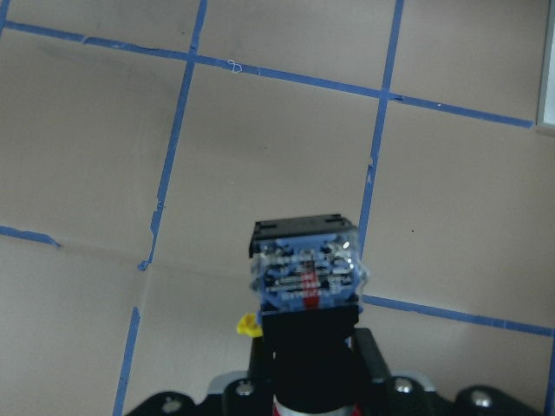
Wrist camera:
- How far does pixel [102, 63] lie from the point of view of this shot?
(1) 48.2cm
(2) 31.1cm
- 1
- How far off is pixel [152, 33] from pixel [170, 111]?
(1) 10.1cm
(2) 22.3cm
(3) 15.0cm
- 1
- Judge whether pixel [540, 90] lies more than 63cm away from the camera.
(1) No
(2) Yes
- 1
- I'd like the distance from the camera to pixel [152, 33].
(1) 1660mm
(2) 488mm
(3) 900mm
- 2
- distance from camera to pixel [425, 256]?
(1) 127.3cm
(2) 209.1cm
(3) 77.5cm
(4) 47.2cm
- 4
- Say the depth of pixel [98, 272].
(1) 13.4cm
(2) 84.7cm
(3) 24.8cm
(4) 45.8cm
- 4
